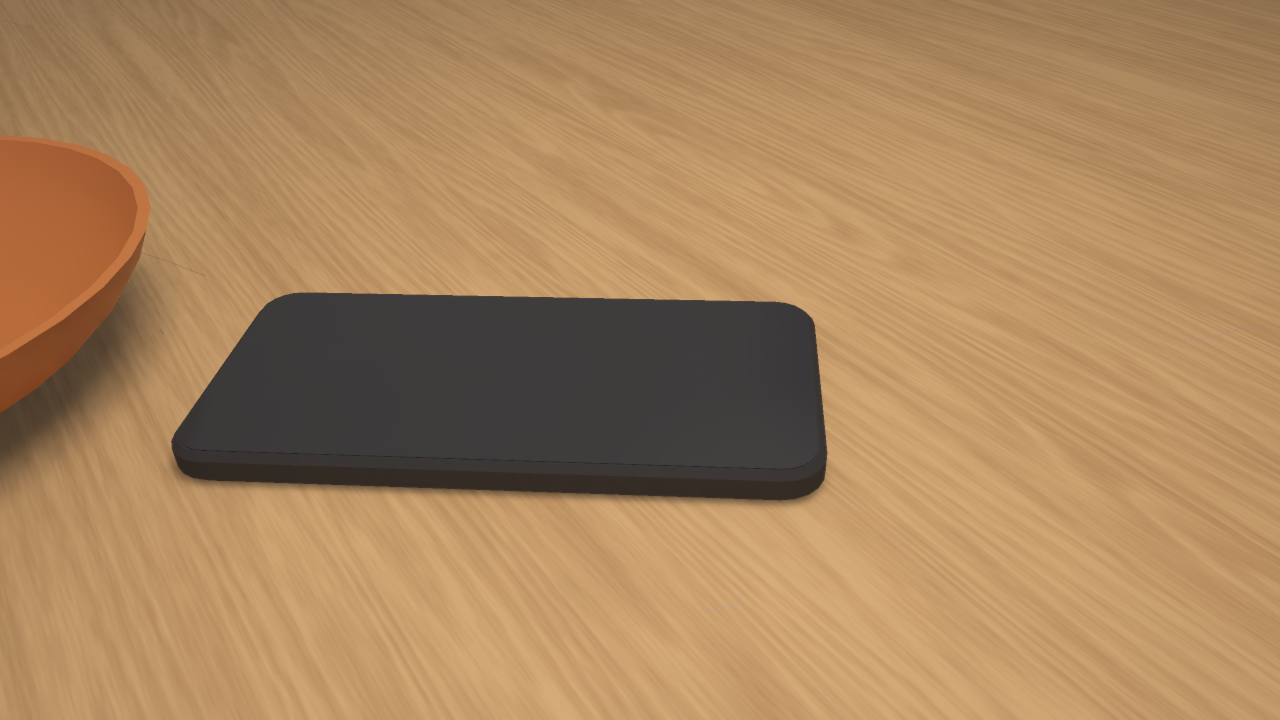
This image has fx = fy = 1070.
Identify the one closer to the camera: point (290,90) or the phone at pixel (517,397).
The phone at pixel (517,397).
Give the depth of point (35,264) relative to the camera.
About 297mm.
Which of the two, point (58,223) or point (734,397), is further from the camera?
Point (58,223).
